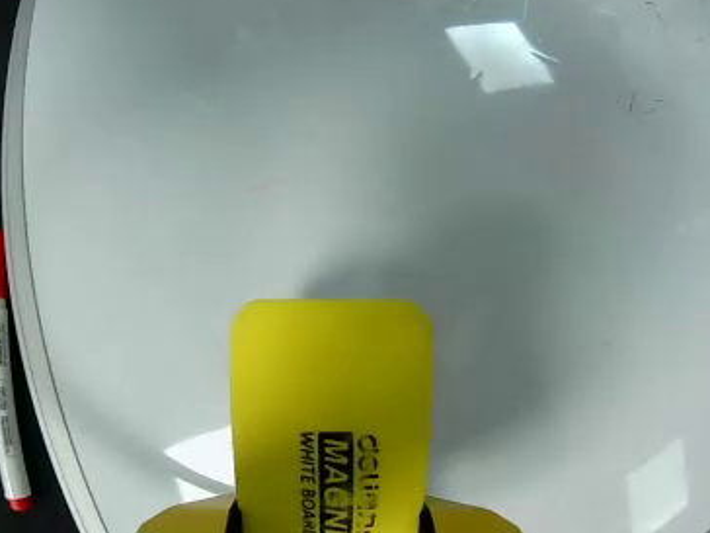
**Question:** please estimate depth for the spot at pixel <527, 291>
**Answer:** 16.1 centimetres

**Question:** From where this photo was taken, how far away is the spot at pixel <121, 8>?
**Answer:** 18.8 centimetres

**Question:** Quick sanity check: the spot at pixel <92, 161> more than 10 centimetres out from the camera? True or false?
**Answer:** true

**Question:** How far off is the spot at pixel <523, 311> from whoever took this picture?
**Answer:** 15.9 centimetres

